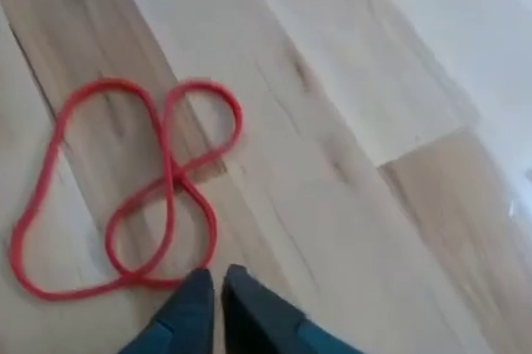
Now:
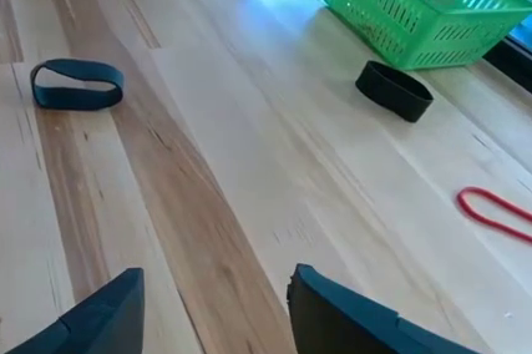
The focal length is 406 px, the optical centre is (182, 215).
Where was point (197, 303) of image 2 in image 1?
[34, 37]
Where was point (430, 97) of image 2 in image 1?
out of view
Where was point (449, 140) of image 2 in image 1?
out of view
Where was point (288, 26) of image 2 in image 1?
out of view
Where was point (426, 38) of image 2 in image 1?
out of view
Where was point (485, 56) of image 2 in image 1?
out of view
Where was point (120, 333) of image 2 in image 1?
on the gripper
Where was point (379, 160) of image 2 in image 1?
out of view
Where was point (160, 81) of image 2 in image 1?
out of view
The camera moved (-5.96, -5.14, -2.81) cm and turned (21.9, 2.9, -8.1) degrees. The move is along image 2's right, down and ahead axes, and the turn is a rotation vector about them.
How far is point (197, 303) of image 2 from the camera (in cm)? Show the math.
Same point in image 1: (34, 37)
Lens distortion: small
With the camera's turn undone = (34, 37) rotated by (-21.9, -2.9, 8.1) degrees = (39, 182)
Parallax in x = 39 − 197 = -158 px
Pixels from centre = 39 − 182 = -143 px
Depth = (focal length × move right − pixels from centre × move ahead) / parallax = (406 × (-5.96) − (-143) × (-2.81)) / (-158) = (-2419.76 − 401.83) / (-158) = -2821.59 / (-158) = 17.9 cm
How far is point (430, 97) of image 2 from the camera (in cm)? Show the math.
Same point in image 1: out of view, so can't triangulate
Depth by eye ≈ 28.4 cm
